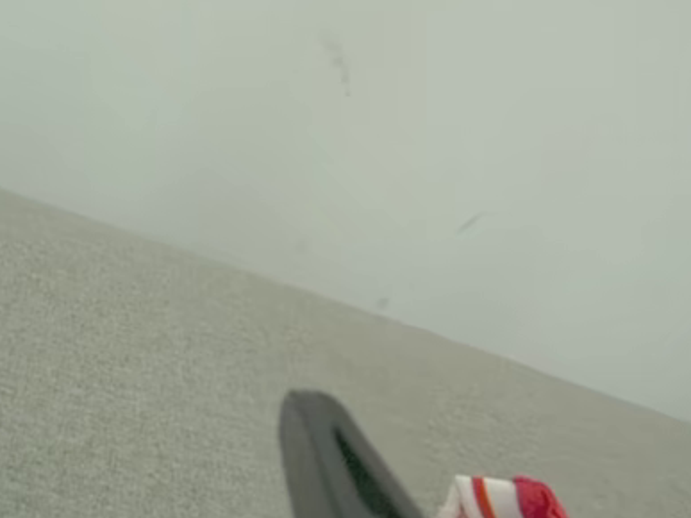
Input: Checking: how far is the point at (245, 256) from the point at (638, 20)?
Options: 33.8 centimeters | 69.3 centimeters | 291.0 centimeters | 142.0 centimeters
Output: 33.8 centimeters
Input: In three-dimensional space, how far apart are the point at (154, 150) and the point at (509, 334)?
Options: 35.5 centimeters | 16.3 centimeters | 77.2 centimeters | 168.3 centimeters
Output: 35.5 centimeters
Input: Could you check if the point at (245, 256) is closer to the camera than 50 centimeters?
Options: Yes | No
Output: No
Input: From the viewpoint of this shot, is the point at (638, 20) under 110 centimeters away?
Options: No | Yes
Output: Yes
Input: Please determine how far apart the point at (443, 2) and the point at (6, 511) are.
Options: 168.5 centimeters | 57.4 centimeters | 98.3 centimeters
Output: 57.4 centimeters
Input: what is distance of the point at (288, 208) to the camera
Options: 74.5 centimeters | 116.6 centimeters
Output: 74.5 centimeters
